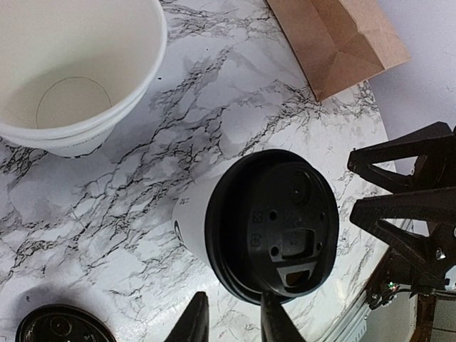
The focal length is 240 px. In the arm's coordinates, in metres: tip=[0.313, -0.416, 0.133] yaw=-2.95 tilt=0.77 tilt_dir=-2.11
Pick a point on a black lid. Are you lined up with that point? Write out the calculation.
Black lid: at (273, 217)
Spot straight below the gripper: (158, 252)
Offset right in the picture ≈ 0.025 m
Offset up in the picture ≈ 0.035 m
Picture right, in the arm's axes = (cos(yaw), sin(yaw)) = (cos(-2.95), sin(-2.95)) = (-0.982, -0.190)
Picture up, in the arm's axes = (-sin(yaw), cos(yaw)) = (0.190, -0.982)
Move = offset right × picture right + offset up × picture up = 0.025 × (-0.982, -0.190) + 0.035 × (0.190, -0.982) = (-0.018, -0.039) m
Target = tip + move = (0.313, -0.416) + (-0.018, -0.039) = (0.295, -0.455) m
Length of the move = √((-0.018)² + (-0.039)²) = 0.043 m
Lined up (within 0.02 m)? 0.043 ≥ 0.02, so no
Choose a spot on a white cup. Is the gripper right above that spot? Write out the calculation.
White cup: at (81, 60)
Spot straight below the gripper: (158, 252)
Offset right in the picture ≈ -0.075 m
Offset up in the picture ≈ 0.139 m
Picture right, in the arm's axes = (cos(yaw), sin(yaw)) = (cos(-2.95), sin(-2.95)) = (-0.982, -0.190)
Picture up, in the arm's axes = (-sin(yaw), cos(yaw)) = (0.190, -0.982)
Move = offset right × picture right + offset up × picture up = -0.075 × (-0.982, -0.190) + 0.139 × (0.190, -0.982) = (0.100, -0.122) m
Target = tip + move = (0.313, -0.416) + (0.100, -0.122) = (0.413, -0.538) m
Length of the move = √(0.100² + (-0.122)²) = 0.158 m
Lined up (within 0.02 m)? 0.158 ≥ 0.02, so no
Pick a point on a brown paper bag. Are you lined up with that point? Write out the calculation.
Brown paper bag: at (344, 40)
Spot straight below the gripper: (158, 252)
Offset right in the picture ≈ 0.205 m
Offset up in the picture ≈ 0.248 m
Picture right, in the arm's axes = (cos(yaw), sin(yaw)) = (cos(-2.95), sin(-2.95)) = (-0.982, -0.190)
Picture up, in the arm's axes = (-sin(yaw), cos(yaw)) = (0.190, -0.982)
Move = offset right × picture right + offset up × picture up = 0.205 × (-0.982, -0.190) + 0.248 × (0.190, -0.982) = (-0.154, -0.282) m
Target = tip + move = (0.313, -0.416) + (-0.154, -0.282) = (0.159, -0.698) m
Length of the move = √((-0.154)² + (-0.282)²) = 0.321 m
Lined up (within 0.02 m)? 0.321 ≥ 0.02, so no
